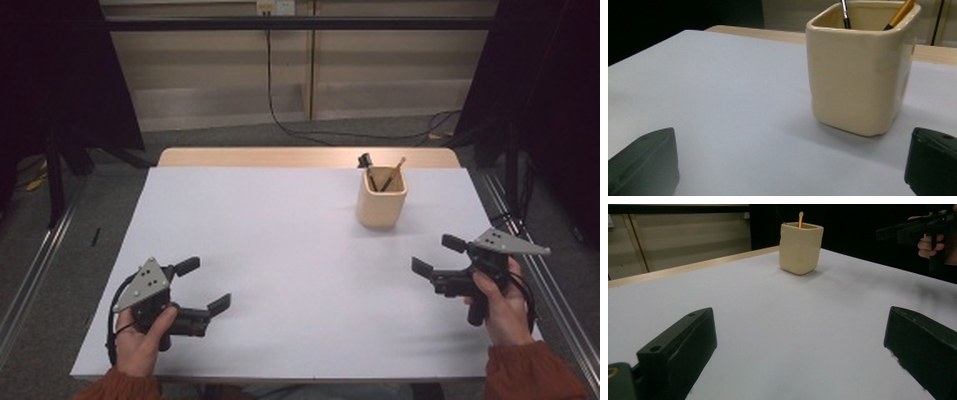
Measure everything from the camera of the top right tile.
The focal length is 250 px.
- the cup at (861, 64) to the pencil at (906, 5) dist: 74 millimeters
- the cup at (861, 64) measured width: 91 millimeters
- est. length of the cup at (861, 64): 129 millimeters
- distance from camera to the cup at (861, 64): 200 millimeters
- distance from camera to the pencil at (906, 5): 215 millimeters
